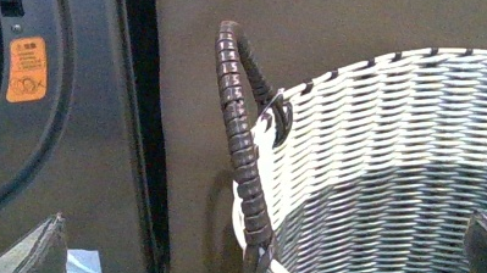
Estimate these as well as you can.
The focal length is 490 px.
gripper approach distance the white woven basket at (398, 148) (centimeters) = 31
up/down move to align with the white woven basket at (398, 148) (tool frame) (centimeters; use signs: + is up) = -18
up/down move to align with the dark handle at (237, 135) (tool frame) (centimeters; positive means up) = -4
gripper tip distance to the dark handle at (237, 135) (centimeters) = 11
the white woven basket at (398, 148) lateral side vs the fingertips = right
